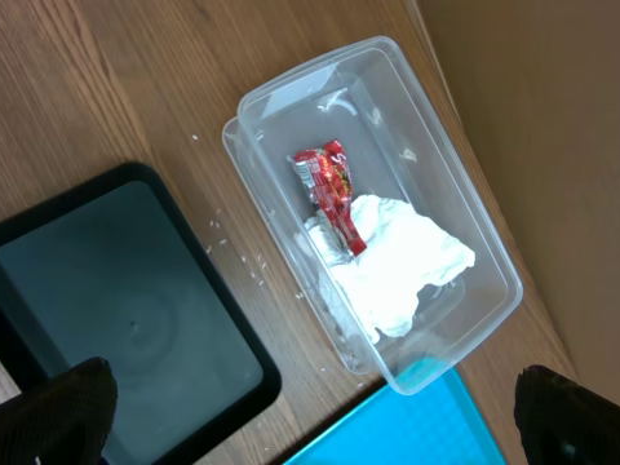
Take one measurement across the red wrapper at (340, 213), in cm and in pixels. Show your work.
True size ≈ 12.7 cm
Edge pixels: (315, 149), (357, 254)
Apparent size = sqrt((357 - 315)^2 + (254 - 149)^2) = 113 px
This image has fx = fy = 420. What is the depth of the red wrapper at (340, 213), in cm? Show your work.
Distance from the camera = focal length * true size / apparent size = 420 * 12.7 / 113 = 47.2 cm
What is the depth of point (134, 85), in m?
0.432
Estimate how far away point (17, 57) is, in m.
0.397
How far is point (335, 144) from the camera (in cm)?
47.0
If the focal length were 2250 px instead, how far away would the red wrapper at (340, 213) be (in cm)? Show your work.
Distance from the camera = focal length * true size / apparent size = 2250 * 12.7 / 113 = 252.9 cm
